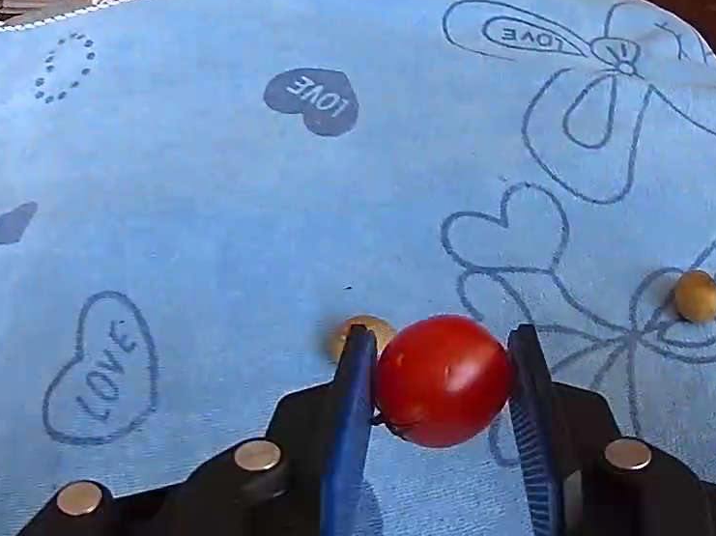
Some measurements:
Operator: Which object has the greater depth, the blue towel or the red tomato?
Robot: blue towel
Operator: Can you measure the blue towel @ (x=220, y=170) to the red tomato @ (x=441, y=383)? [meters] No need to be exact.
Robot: 0.27
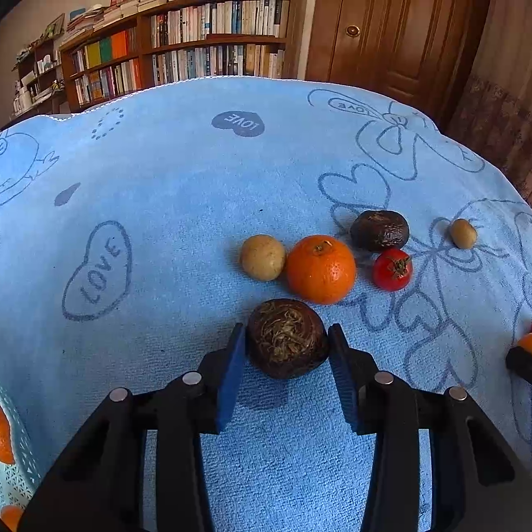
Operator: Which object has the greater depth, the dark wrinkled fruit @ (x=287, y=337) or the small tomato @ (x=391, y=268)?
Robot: small tomato
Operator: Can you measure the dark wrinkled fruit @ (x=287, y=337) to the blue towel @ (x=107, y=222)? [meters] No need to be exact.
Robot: 0.16
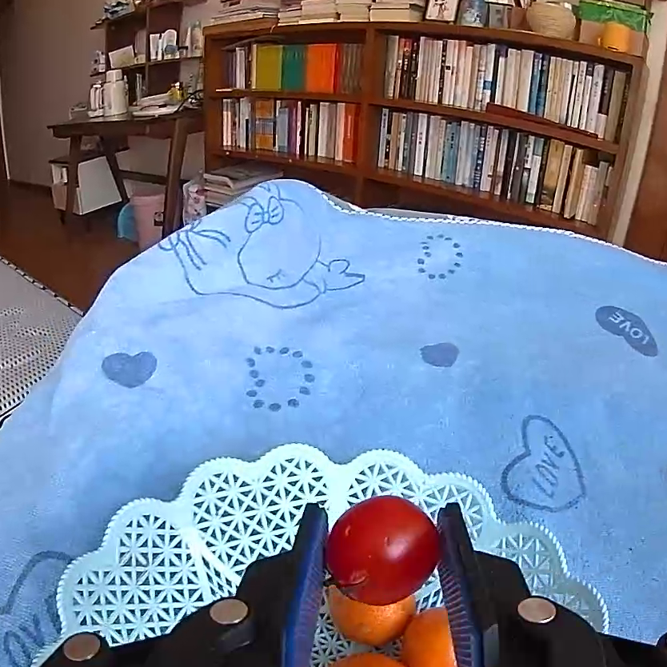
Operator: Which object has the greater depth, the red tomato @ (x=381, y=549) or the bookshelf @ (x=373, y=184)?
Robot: bookshelf
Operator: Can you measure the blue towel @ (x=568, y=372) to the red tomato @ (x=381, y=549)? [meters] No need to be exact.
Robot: 0.32
